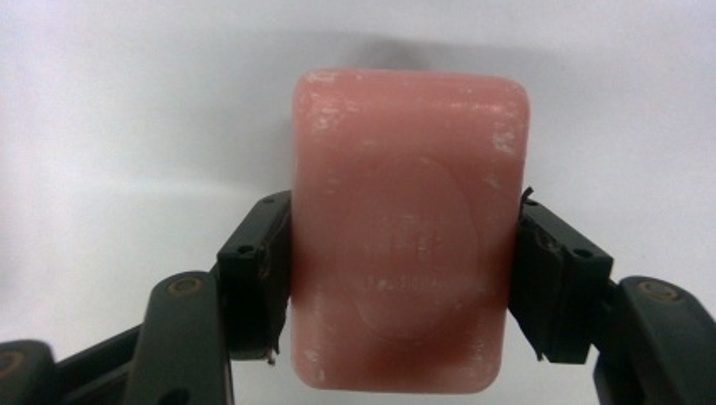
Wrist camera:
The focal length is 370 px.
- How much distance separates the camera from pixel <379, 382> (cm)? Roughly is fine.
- ~8cm.
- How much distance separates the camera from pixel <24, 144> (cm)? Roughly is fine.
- ~11cm.
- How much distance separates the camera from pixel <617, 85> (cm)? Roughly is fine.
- ~13cm.
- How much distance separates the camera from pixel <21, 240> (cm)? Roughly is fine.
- ~12cm.
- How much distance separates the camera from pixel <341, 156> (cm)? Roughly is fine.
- ~7cm.
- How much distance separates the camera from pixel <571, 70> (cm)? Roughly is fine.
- ~13cm.
